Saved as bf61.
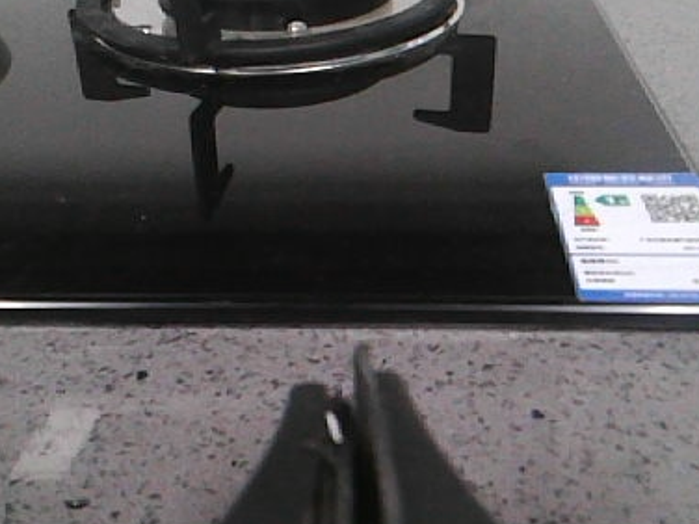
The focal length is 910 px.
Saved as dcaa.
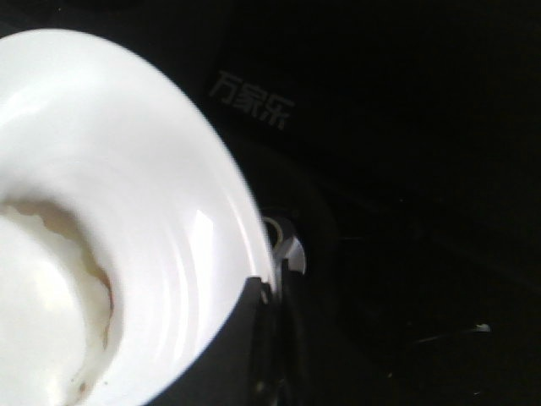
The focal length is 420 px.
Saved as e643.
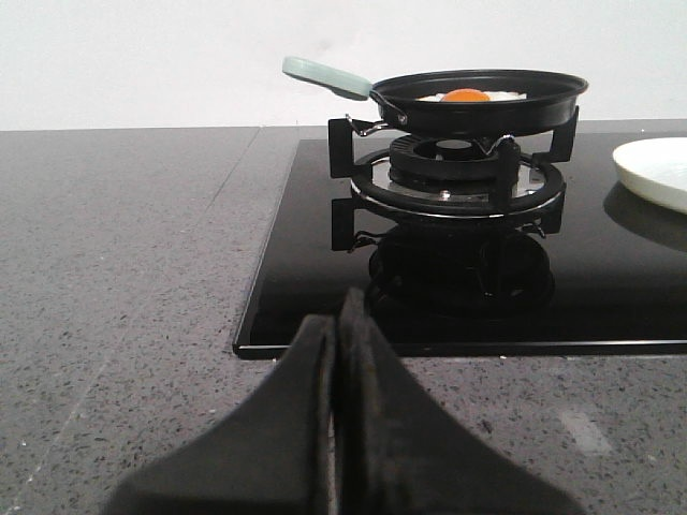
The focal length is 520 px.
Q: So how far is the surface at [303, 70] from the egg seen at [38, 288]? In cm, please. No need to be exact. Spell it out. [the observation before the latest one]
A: fifteen centimetres
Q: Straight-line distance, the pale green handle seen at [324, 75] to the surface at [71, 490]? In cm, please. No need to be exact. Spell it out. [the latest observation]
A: twenty-seven centimetres
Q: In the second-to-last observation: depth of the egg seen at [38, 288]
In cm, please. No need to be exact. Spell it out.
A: fourteen centimetres
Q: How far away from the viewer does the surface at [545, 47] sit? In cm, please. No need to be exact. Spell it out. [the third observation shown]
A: sixty-eight centimetres
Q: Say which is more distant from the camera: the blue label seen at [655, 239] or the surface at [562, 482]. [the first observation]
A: the blue label seen at [655, 239]
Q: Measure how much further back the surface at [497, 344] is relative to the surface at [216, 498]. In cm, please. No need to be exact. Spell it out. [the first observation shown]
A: four centimetres
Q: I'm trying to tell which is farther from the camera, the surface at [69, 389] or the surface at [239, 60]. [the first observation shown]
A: the surface at [239, 60]
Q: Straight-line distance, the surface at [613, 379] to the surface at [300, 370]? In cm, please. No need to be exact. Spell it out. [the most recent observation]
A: nineteen centimetres
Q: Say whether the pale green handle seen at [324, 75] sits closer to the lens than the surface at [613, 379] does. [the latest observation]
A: no
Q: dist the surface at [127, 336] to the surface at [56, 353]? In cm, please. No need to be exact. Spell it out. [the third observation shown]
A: three centimetres
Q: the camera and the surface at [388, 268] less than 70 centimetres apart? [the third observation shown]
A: yes
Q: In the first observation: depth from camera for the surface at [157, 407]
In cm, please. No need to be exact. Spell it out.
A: twenty-one centimetres
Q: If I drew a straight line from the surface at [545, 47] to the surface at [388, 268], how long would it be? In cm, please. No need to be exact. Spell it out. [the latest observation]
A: forty-nine centimetres
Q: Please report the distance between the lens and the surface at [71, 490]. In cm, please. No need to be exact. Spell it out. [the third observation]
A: eighteen centimetres
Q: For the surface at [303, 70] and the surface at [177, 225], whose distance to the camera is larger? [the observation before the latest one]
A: the surface at [303, 70]
